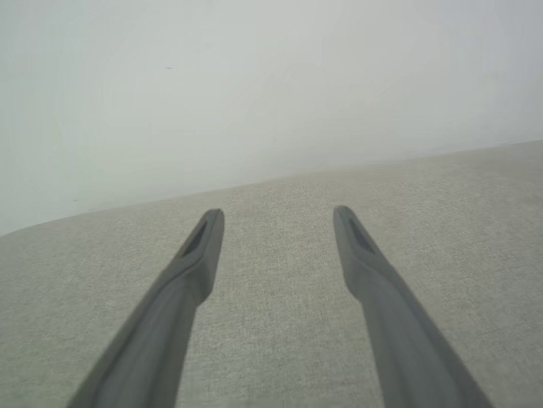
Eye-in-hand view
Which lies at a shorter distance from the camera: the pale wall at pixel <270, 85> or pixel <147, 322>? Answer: The closer one is pixel <147, 322>.
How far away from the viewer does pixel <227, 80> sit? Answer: 50.6 cm, roughly.
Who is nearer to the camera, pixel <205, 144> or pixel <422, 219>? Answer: Closer: pixel <422, 219>
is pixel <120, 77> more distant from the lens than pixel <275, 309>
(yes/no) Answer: yes
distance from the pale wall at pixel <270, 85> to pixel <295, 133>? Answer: Roughly 10.4 cm.
